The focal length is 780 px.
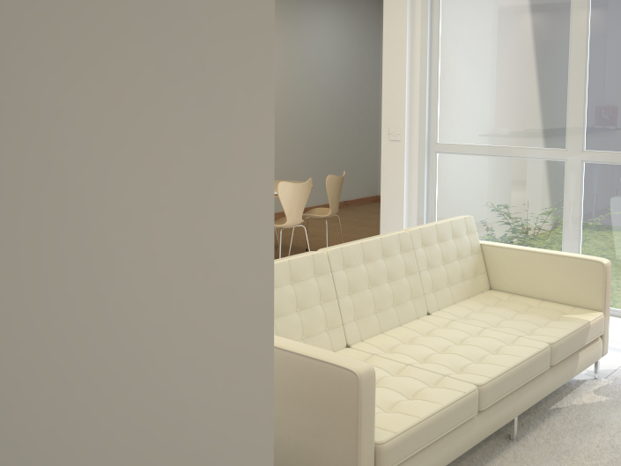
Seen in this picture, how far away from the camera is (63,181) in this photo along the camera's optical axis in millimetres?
191

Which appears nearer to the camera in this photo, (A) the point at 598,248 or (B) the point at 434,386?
(B) the point at 434,386

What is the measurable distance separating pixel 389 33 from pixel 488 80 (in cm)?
101

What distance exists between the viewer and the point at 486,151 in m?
6.74

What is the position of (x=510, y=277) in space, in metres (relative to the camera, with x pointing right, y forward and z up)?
(1.27, 5.13, -0.28)

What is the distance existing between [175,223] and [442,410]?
10.6 feet

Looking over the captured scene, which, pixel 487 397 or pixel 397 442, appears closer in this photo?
pixel 397 442

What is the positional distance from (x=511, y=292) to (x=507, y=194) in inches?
69.0

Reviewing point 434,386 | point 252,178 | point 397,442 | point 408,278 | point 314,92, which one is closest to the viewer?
point 252,178

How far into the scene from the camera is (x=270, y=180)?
251mm

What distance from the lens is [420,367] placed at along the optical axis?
3.77m

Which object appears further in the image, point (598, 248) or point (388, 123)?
point (388, 123)

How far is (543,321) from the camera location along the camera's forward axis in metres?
4.59

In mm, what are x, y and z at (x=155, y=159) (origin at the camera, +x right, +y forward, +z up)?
(-43, 213, 20)

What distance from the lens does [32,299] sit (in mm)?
188

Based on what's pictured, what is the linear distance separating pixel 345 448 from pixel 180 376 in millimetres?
2821

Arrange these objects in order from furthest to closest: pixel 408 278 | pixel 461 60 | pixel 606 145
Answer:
pixel 461 60, pixel 606 145, pixel 408 278

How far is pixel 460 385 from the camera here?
3576mm

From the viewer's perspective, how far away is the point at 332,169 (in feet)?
37.5

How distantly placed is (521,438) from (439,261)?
45.6 inches

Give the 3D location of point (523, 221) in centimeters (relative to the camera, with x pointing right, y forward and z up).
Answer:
(177, 665, 10)

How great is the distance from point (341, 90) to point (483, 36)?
488cm

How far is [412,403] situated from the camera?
3.37 m
